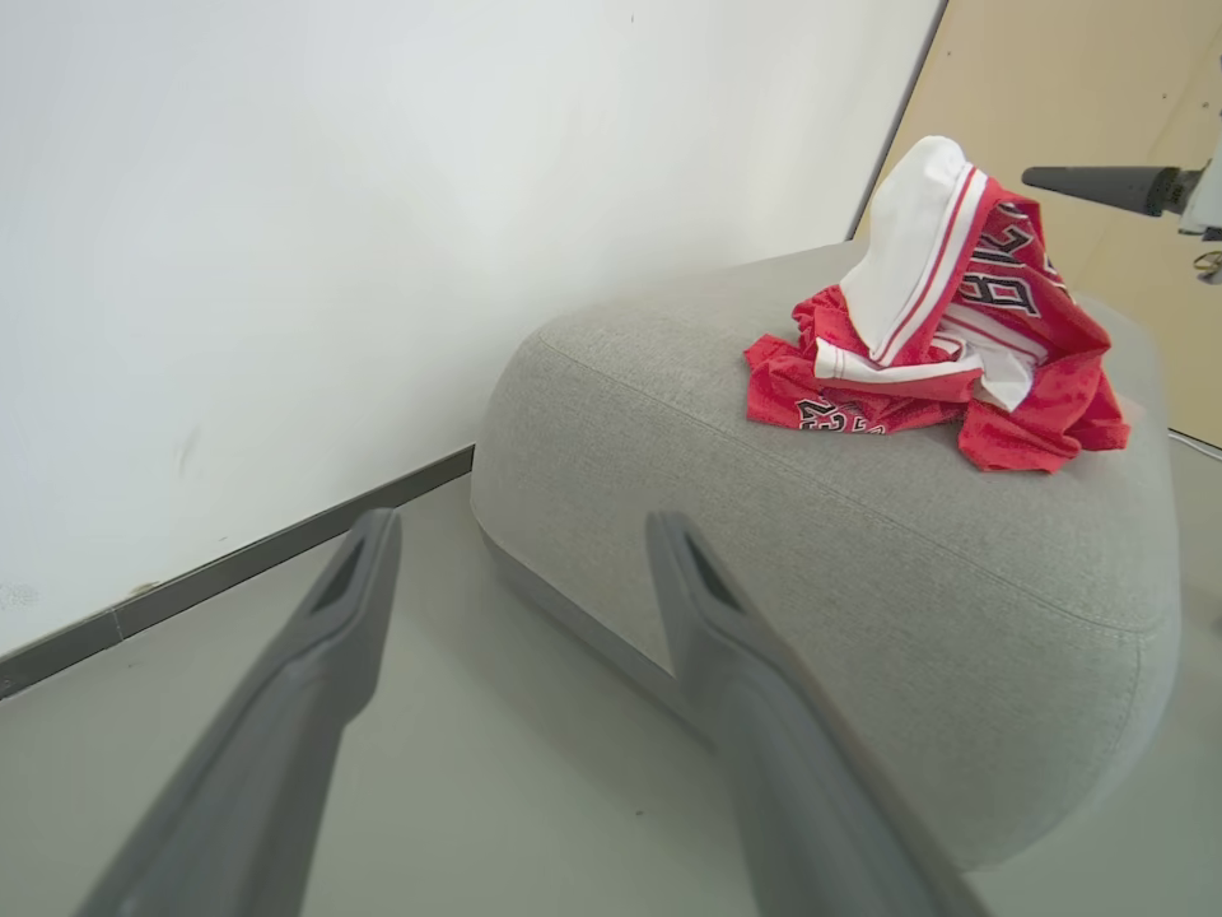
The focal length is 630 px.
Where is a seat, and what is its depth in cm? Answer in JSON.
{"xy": [867, 575], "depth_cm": 40.2}
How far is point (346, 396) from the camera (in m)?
0.698
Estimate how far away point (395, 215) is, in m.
0.634
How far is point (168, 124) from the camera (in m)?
0.446
